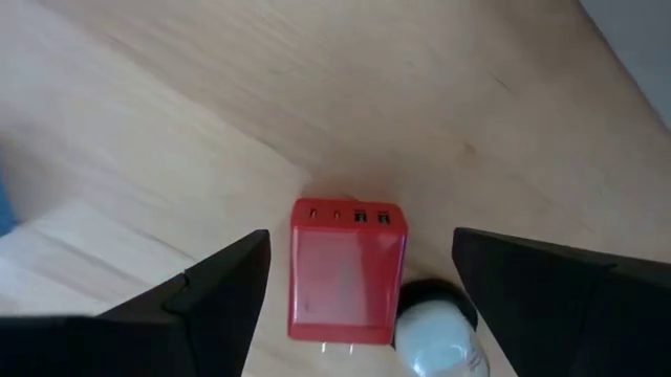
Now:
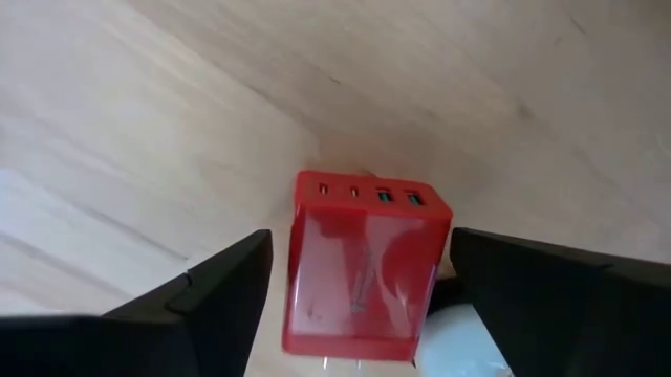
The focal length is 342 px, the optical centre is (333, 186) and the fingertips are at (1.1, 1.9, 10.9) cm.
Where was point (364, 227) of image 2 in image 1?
[344, 242]
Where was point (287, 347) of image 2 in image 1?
[292, 334]
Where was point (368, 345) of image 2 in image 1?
[356, 331]
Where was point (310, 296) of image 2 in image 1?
[306, 294]
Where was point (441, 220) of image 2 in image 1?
[402, 234]
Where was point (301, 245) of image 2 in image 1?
[298, 257]
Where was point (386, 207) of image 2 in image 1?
[360, 226]
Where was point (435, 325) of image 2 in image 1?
[408, 317]
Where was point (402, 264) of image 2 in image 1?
[374, 270]
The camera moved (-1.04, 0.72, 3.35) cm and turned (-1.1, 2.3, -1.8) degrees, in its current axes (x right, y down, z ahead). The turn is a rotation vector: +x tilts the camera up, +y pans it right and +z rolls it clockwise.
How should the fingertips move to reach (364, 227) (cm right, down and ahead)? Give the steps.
Match in image 1: (344, 242)
Lens distortion: small
With the camera's turn undone = (344, 242) rotated by (1.1, -2.3, 1.8) degrees = (329, 235)
Shift in x = 329 − 364 = -35 px
Pixels from centre = 329 − 333 = -4 px
Depth = (focal length × move right − pixels from centre × move ahead) ÷ shift = (342 × (-1.04) − (-4) × 3.35) ÷ (-35) = (-355.68 − (-13.4)) ÷ (-35) = -342.28 ÷ (-35) = 9.8 cm
Right of the camera = (x − centre x) × depth ÷ focal length = (364 − 333) × 9.8 ÷ 342 = 0.9 cm
Down from the camera = (y − centre y) × depth ÷ focal length = (227 − 186) × 9.8 ÷ 342 = 1.2 cm
Offset = (right, down, depth) − fingertips = (0.9, 1.2, 9.8) − (1.1, 1.9, 10.9) = (-0.2, -0.7, -1.1) cm
Between the fingers? maybe
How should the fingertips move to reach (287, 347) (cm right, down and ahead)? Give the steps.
Match in image 1: (292, 334)
Lens distortion: small
With the camera's turn undone = (292, 334) rotated by (1.1, -2.3, 1.8) degrees = (274, 326)
Shift in y = 326 − 347 = -21 px
Pixels from centre = 326 − 186 = 140 px
Depth = (focal length × move down − pixels from centre × move ahead) ÷ shift = (342 × 0.72 − 140 × 3.35) ÷ (-21) = (246.24 − 469) ÷ (-21) = -222.76 ÷ (-21) = 10.6 cm
Right of the camera = (x − centre x) × depth ÷ focal length = (287 − 333) × 10.6 ÷ 342 = -1.4 cm
Down from the camera = (y − centre y) × depth ÷ focal length = (347 − 186) × 10.6 ÷ 342 = 5.0 cm
Offset = (right, down, depth) − fingertips = (-1.4, 5.0, 10.6) − (1.1, 1.9, 10.9) = (-2.5, 3.1, -0.3) cm
Between the fingers? no
